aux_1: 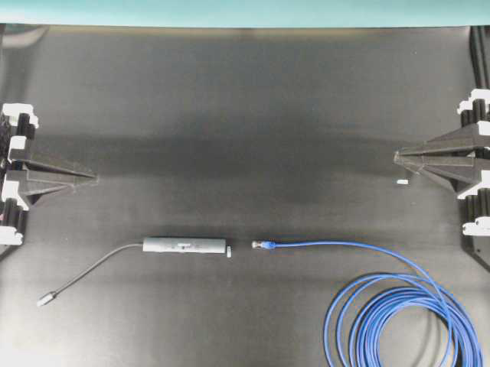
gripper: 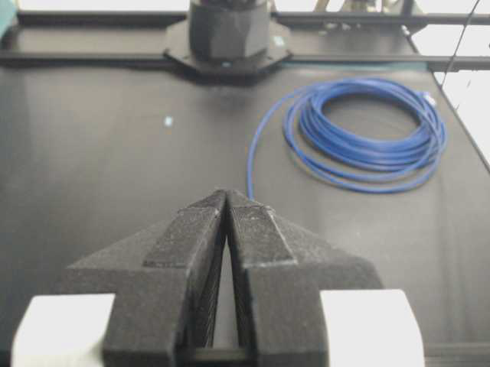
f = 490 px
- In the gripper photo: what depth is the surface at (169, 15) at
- Roughly 75.2 cm.
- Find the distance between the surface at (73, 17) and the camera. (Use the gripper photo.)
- Roughly 75.5 cm.
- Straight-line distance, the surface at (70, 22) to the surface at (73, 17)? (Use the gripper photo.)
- Roughly 0.9 cm.
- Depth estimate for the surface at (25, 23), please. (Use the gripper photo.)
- Roughly 75.7 cm.
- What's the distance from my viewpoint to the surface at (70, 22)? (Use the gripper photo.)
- Roughly 75.9 cm.
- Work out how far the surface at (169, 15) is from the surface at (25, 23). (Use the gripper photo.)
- Roughly 22.6 cm.
